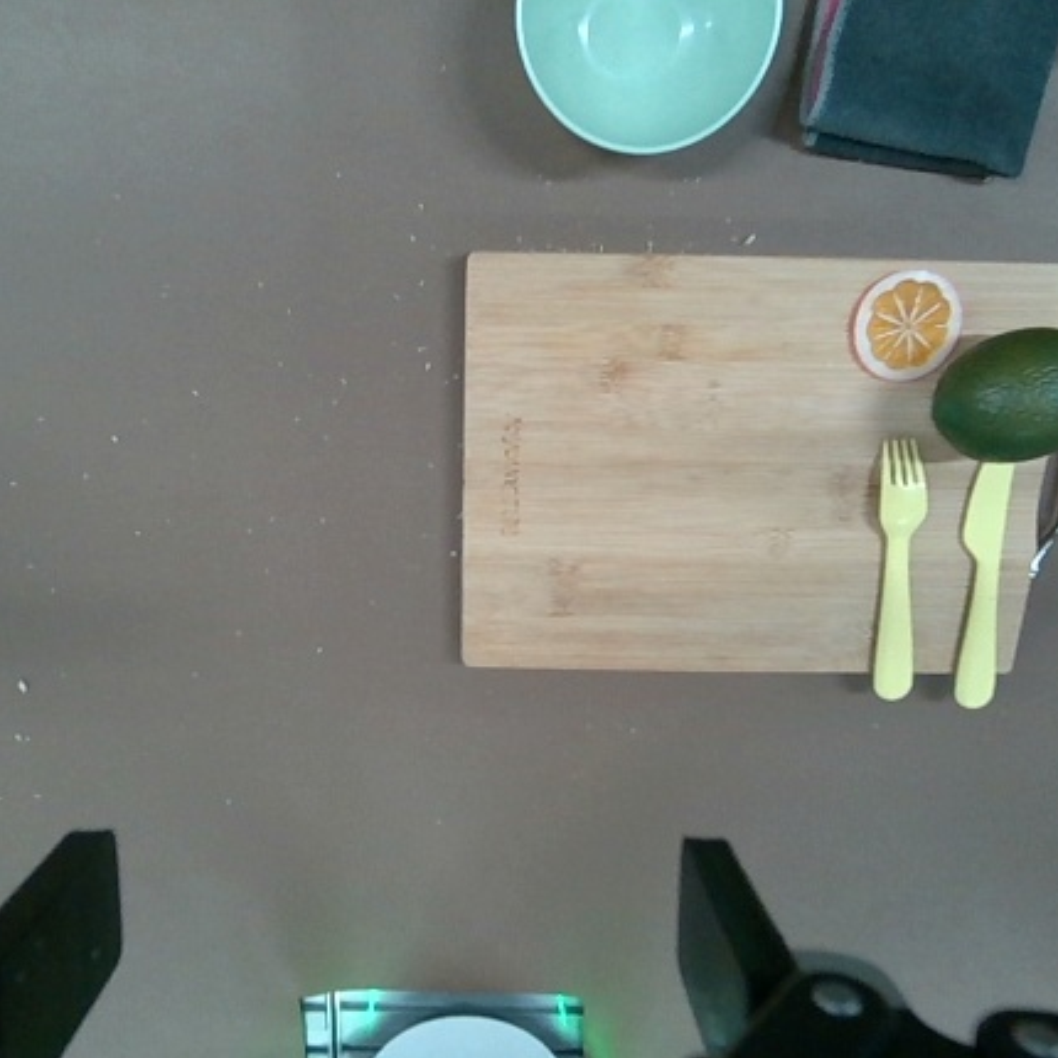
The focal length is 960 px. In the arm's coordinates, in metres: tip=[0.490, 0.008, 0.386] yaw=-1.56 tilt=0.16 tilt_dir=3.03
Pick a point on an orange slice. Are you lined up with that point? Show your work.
Orange slice: at (911, 311)
Spot straight below the gripper: (457, 431)
Offset right in the picture ≈ 0.238 m
Offset up in the picture ≈ 0.065 m
Picture right, in the arm's axes = (cos(yaw), sin(yaw)) = (cos(-1.56), sin(-1.56)) = (0.011, -1.000)
Picture up, in the arm's axes = (-sin(yaw), cos(yaw)) = (1.000, 0.011)
Move = offset right × picture right + offset up × picture up = 0.238 × (0.011, -1.000) + 0.065 × (1.000, 0.011) = (0.068, -0.237) m
Goal = tip + move = (0.490, 0.008) + (0.068, -0.237) = (0.558, -0.229) m
Length of the move = √(0.068² + (-0.237)²) = 0.247 m
Lined up (within 0.02 m)? 0.247 ≥ 0.02, so no
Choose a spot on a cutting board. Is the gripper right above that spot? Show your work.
Cutting board: at (675, 421)
Spot straight below the gripper: (457, 431)
Offset right in the picture ≈ 0.118 m
Offset up in the picture ≈ 0.007 m
Picture right, in the arm's axes = (cos(yaw), sin(yaw)) = (cos(-1.56), sin(-1.56)) = (0.011, -1.000)
Picture up, in the arm's axes = (-sin(yaw), cos(yaw)) = (1.000, 0.011)
Move = offset right × picture right + offset up × picture up = 0.118 × (0.011, -1.000) + 0.007 × (1.000, 0.011) = (0.008, -0.118) m
Goal = tip + move = (0.490, 0.008) + (0.008, -0.118) = (0.498, -0.110) m
Length of the move = √(0.008² + (-0.118)²) = 0.118 m
Lined up (within 0.02 m)? 0.118 ≥ 0.02, so no
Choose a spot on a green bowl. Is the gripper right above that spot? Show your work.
Green bowl: at (648, 18)
Spot straight below the gripper: (457, 431)
Offset right in the picture ≈ 0.096 m
Offset up in the picture ≈ 0.207 m
Picture right, in the arm's axes = (cos(yaw), sin(yaw)) = (cos(-1.56), sin(-1.56)) = (0.011, -1.000)
Picture up, in the arm's axes = (-sin(yaw), cos(yaw)) = (1.000, 0.011)
Move = offset right × picture right + offset up × picture up = 0.096 × (0.011, -1.000) + 0.207 × (1.000, 0.011) = (0.208, -0.094) m
Goal = tip + move = (0.490, 0.008) + (0.208, -0.094) = (0.698, -0.086) m
Length of the move = √(0.208² + (-0.094)²) = 0.228 m
Lined up (within 0.02 m)? 0.228 ≥ 0.02, so no
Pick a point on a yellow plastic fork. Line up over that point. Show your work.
Yellow plastic fork: at (904, 498)
Spot straight below the gripper: (457, 431)
Offset right in the picture ≈ 0.243 m
Offset up in the picture ≈ -0.035 m
Picture right, in the arm's axes = (cos(yaw), sin(yaw)) = (cos(-1.56), sin(-1.56)) = (0.011, -1.000)
Picture up, in the arm's axes = (-sin(yaw), cos(yaw)) = (1.000, 0.011)
Move = offset right × picture right + offset up × picture up = 0.243 × (0.011, -1.000) + (-0.035) × (1.000, 0.011) = (-0.032, -0.243) m
Goal = tip + move = (0.490, 0.008) + (-0.032, -0.243) = (0.458, -0.235) m
Length of the move = √((-0.032)² + (-0.243)²) = 0.245 m
Lined up already (within 0.02 m)? 0.245 ≥ 0.02, so no
